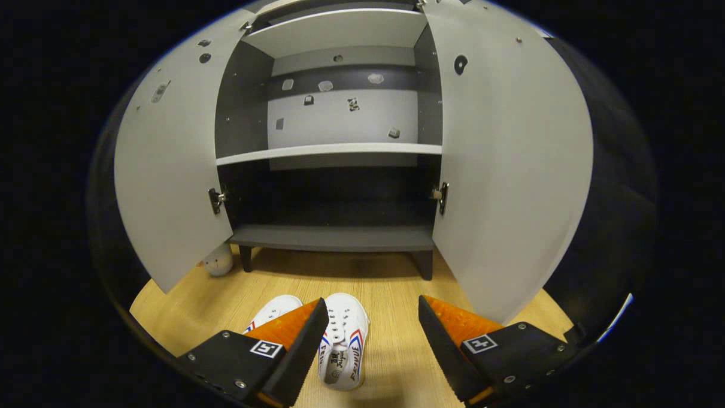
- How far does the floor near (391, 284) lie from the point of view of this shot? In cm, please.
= 38.1
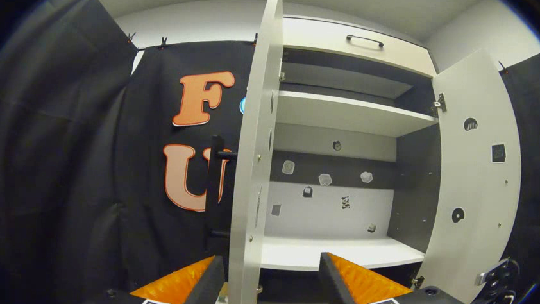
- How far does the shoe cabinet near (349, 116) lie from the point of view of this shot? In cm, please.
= 56.4
